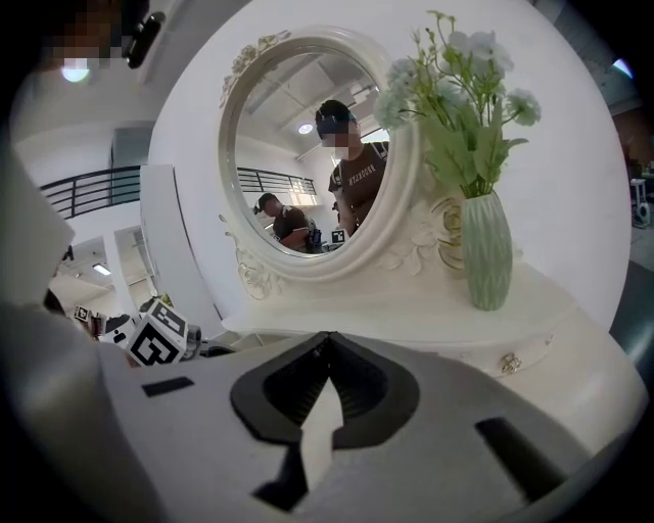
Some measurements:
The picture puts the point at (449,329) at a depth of 135 mm.
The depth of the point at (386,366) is 61 mm.
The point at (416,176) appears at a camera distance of 186 mm.
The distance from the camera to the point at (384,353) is 71 mm.
